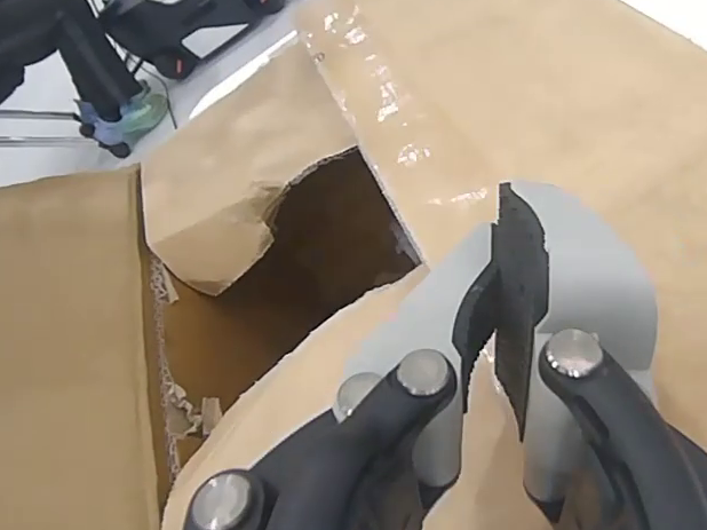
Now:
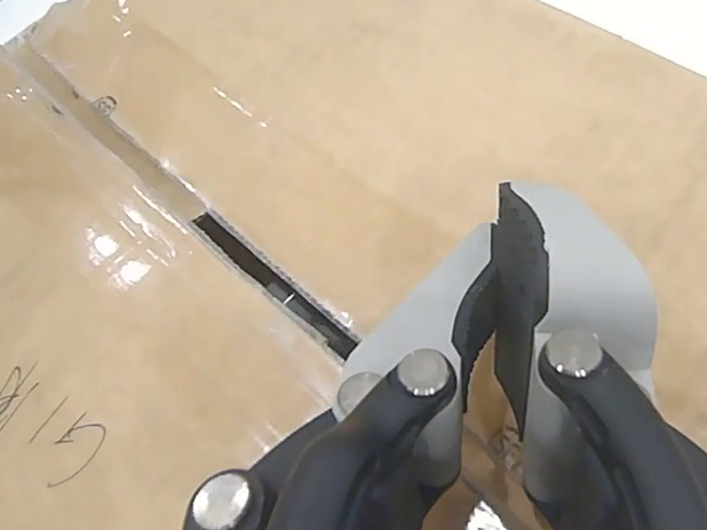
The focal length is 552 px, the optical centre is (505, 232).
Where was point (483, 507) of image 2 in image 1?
hidden
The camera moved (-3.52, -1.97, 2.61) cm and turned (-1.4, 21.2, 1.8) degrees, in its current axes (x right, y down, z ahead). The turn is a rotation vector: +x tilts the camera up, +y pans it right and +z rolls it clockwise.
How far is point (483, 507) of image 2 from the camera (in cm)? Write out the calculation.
In image 1: hidden, so can't triangulate
Depth by eye ~ 11.5 cm
